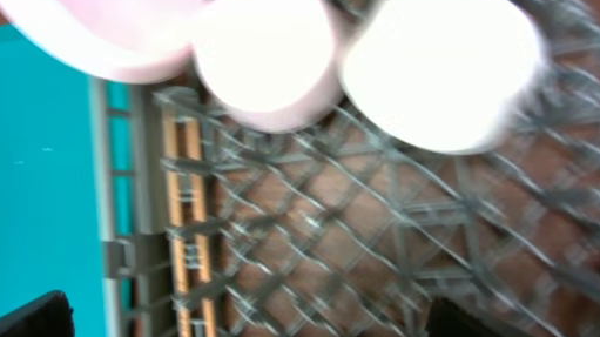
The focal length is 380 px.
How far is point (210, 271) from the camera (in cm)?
35.1
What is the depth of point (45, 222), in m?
0.45
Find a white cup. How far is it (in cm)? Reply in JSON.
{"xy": [443, 67], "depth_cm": 21.2}
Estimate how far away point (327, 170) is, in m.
0.34
